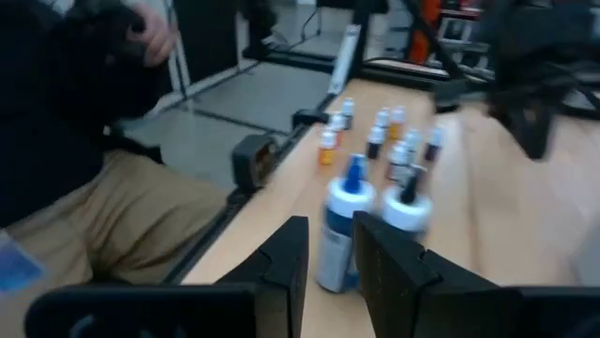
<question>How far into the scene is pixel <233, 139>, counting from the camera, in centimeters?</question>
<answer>207.7 cm</answer>
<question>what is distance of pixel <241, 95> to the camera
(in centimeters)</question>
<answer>271.0 cm</answer>
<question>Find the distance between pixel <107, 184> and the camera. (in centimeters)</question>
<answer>44.7 cm</answer>
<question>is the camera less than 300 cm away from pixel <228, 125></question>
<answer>Yes</answer>
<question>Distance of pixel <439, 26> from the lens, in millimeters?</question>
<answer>2006 mm</answer>
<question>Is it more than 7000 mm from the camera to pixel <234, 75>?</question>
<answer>No</answer>
